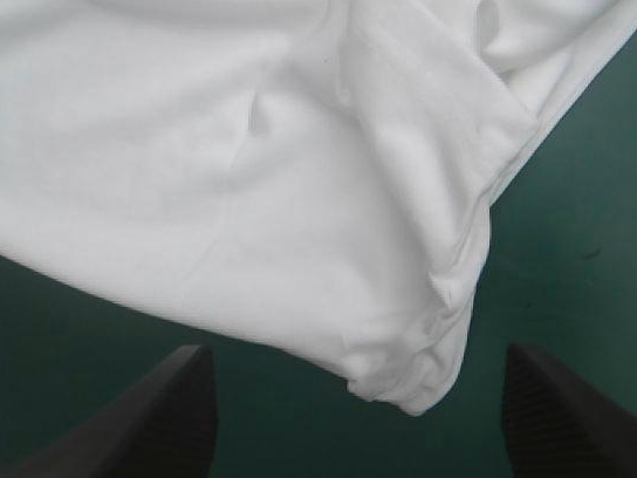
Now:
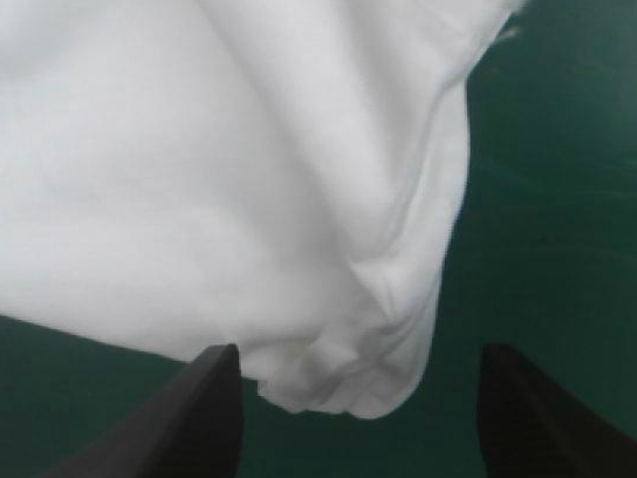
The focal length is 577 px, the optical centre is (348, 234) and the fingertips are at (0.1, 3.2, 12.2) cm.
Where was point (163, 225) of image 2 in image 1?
[310, 274]
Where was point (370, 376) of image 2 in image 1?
[427, 366]
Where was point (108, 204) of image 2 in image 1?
[278, 261]
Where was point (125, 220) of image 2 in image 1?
[287, 270]
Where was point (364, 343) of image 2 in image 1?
[432, 327]
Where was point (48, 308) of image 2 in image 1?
[229, 320]
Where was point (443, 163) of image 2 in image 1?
[478, 237]
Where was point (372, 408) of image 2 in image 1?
[422, 400]
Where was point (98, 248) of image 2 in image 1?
[268, 285]
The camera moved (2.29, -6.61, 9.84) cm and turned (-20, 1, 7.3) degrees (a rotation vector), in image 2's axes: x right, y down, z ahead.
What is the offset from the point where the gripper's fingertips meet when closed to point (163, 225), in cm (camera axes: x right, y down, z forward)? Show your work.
Match in image 1: (310, 274)
Lens distortion: small
Without the rotation = (310, 274) rotated by (20, -1, -7.3) degrees = (291, 74)
Disparity in y = 74 - 225 = -151 px
Pixels from centre = 74 - 234 = -160 px
Depth = (focal length * move down - pixels from centre * move ahead) / disparity = (577 * (-6.61) - (-160) * 9.84) / (-151) = (-3813.97 - (-1574.4)) / (-151) = -2239.57 / (-151) = 14.8 cm
Right of the camera = (x - centre x) * depth / focal length = (163 - 348) * 14.8 / 577 = -4.7 cm
Down from the camera = (y - centre y) * depth / focal length = (225 - 234) * 14.8 / 577 = -0.2 cm
Offset = (right, down, depth) - fingertips = (-4.7, -0.2, 14.8) - (0.1, 3.2, 12.2) = (-4.8, -3.4, 2.6) cm
If I closed now, would that point be between the fingertips? no
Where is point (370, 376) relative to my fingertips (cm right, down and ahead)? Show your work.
Match in image 1: (427, 366)
Lens distortion: small
Without the rotation = (427, 366) rotated by (20, -1, -7.3) degrees = (419, 152)
Disparity in y = 152 - 376 = -224 px
Pixels from centre = 152 - 234 = -82 px
Depth = (focal length * move down - pixels from centre * move ahead) / disparity = (577 * (-6.61) - (-82) * 9.84) / (-224) = (-3813.97 - (-806.88)) / (-224) = -3007.09 / (-224) = 13.4 cm
Right of the camera = (x - centre x) * depth / focal length = (370 - 348) * 13.4 / 577 = 0.5 cm
Down from the camera = (y - centre y) * depth / focal length = (376 - 234) * 13.4 / 577 = 3.3 cm
Offset = (right, down, depth) - fingertips = (0.5, 3.3, 13.4) - (0.1, 3.2, 12.2) = (0.4, 0.1, 1.2) cm
If I closed now, would that point be between the fingertips? maybe
